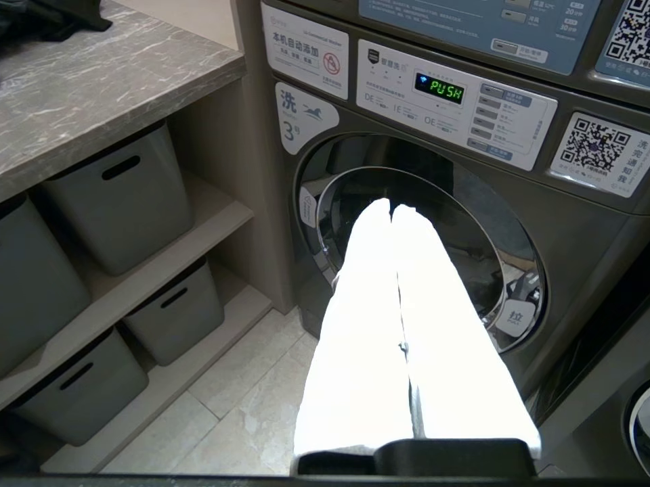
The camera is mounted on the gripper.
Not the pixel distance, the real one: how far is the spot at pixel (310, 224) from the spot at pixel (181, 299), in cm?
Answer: roughly 42.0 centimetres
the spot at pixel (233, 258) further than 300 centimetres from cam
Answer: no
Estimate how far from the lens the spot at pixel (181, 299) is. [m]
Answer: Roughly 1.158 metres.
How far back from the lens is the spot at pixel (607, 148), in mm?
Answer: Around 495 millimetres.
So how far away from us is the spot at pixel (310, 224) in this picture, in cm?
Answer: It's 99.0 centimetres away.
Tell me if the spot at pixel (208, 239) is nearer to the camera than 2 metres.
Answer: yes
